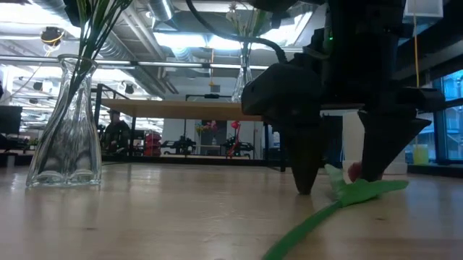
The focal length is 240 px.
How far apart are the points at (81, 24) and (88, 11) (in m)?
0.049
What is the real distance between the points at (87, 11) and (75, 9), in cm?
2.8
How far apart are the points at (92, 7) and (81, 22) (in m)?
0.051
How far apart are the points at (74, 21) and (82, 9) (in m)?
0.030
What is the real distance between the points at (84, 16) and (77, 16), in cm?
3.3
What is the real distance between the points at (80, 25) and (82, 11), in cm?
2.9
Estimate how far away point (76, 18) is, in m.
0.432
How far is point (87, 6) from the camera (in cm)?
47.2
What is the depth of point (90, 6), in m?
0.469
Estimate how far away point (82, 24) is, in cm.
44.8
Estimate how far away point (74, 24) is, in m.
0.444
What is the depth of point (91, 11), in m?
0.473
